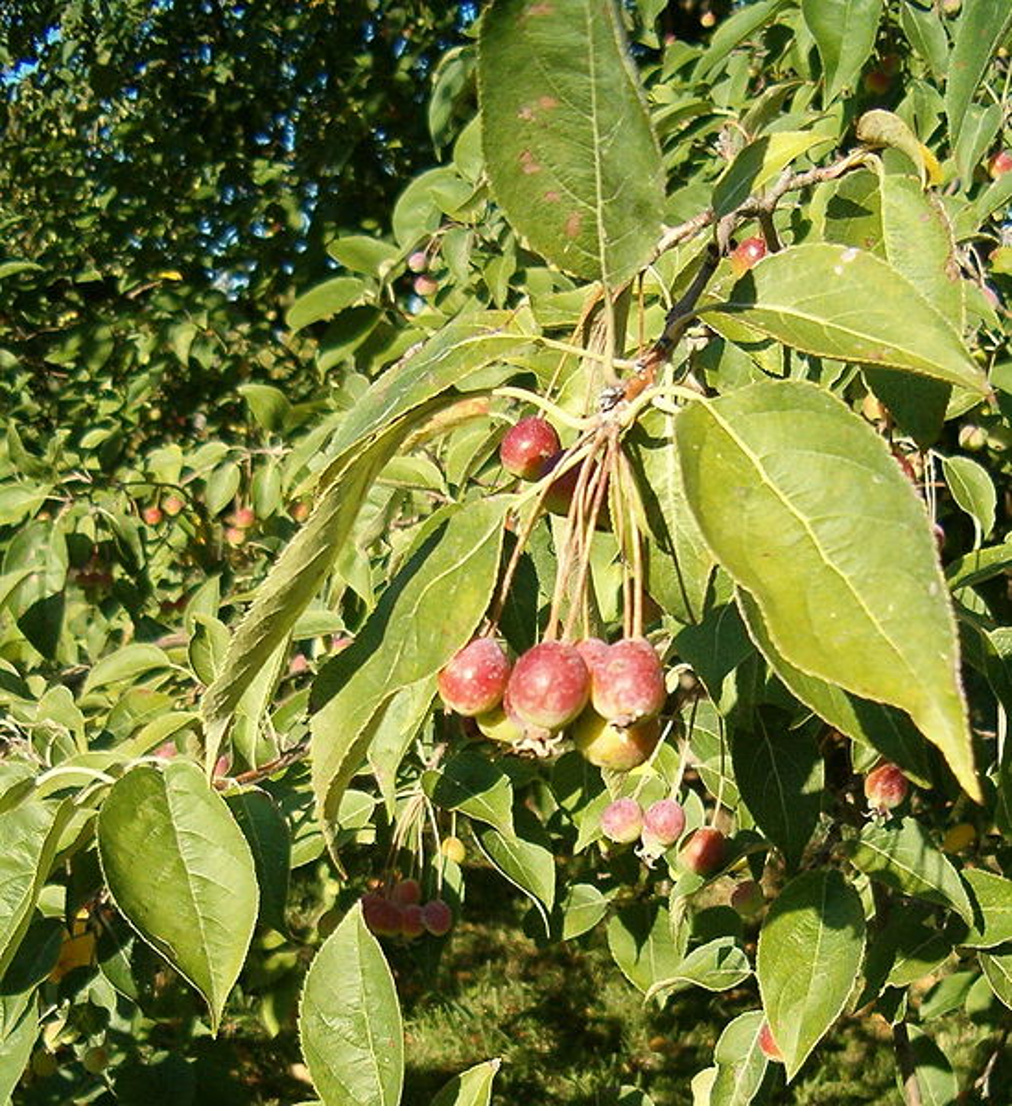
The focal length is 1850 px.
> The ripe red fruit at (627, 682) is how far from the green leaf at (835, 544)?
61 mm
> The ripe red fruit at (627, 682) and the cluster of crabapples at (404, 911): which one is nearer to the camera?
the ripe red fruit
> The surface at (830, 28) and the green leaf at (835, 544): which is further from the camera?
the surface at (830, 28)
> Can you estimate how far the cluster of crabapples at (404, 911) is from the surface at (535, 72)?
411 mm
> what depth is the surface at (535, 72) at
320 mm
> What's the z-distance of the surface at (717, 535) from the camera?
295 mm
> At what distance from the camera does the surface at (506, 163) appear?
331 mm
